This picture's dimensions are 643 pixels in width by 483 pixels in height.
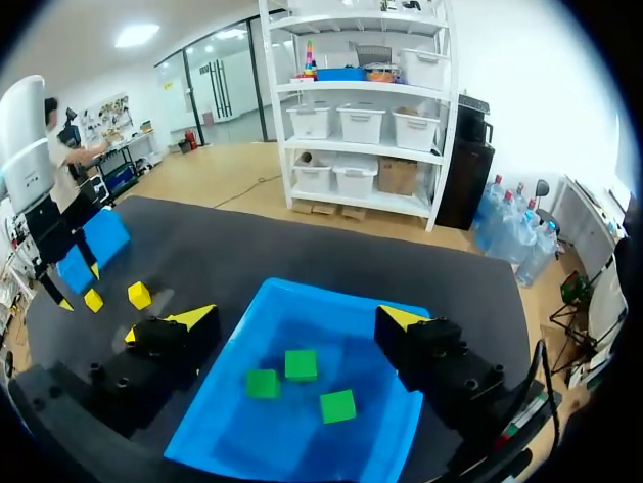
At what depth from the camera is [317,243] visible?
360mm

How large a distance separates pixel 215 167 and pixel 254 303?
2.848 metres

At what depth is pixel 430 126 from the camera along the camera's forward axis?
100.8cm

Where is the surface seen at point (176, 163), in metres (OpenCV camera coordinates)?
(-2.440, -1.319, 2.884)

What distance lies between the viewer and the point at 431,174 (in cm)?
140.8

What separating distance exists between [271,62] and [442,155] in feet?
4.016

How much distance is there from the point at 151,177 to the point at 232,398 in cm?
376.5

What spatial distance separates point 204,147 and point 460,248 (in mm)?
4087

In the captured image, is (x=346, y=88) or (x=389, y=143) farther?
(x=389, y=143)

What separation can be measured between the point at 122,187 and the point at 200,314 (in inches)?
155.74

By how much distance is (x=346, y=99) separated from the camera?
1440mm

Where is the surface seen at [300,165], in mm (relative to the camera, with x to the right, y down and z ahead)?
(-145, -529, 1434)

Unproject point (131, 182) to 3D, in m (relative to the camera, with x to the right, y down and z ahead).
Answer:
(-3.123, -0.952, 2.437)

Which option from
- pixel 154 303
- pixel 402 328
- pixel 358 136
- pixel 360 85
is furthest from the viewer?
pixel 358 136

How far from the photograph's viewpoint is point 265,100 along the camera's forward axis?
8.804 ft

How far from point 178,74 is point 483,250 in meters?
5.004

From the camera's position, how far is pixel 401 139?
3.730 feet

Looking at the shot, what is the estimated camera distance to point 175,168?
2.697 m

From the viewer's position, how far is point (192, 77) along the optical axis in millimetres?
2454

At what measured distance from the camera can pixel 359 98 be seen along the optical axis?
1.402m

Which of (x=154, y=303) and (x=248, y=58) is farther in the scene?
(x=248, y=58)

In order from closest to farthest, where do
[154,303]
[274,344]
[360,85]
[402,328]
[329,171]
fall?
[402,328] < [274,344] < [154,303] < [360,85] < [329,171]

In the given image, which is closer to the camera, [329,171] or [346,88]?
[346,88]
